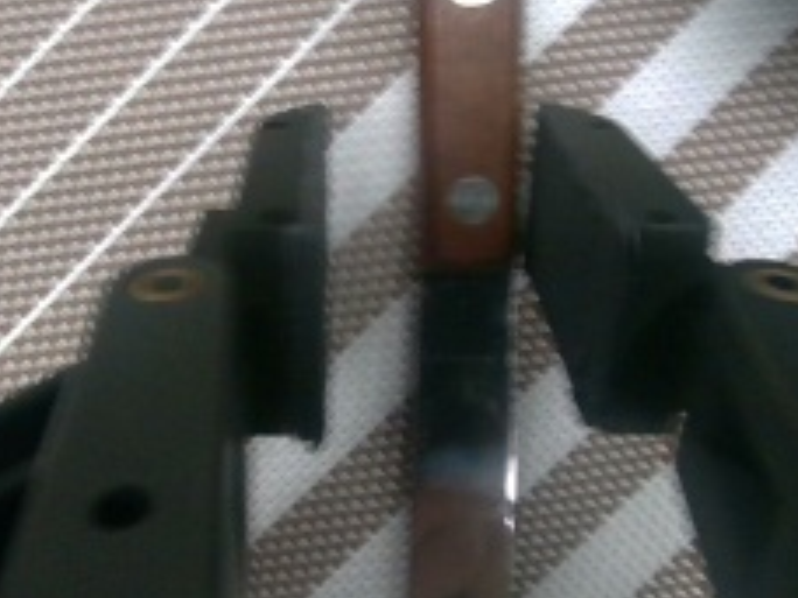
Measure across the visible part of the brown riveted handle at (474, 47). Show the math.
Physical size ≈ 1.2 cm
Edges: (421, 47), (516, 47)
Size in the image = 516 - 421 = 95 px
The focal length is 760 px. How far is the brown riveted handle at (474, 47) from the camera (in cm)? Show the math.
Depth = focal length * physical size / size in the image = 760 * 1.2 / 95 = 9.6 cm
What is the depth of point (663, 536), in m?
0.11
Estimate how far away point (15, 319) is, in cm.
10.7
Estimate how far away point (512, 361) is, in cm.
9.7
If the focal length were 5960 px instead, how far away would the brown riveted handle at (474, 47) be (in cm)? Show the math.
Depth = focal length * physical size / size in the image = 5960 * 1.2 / 95 = 75.3 cm
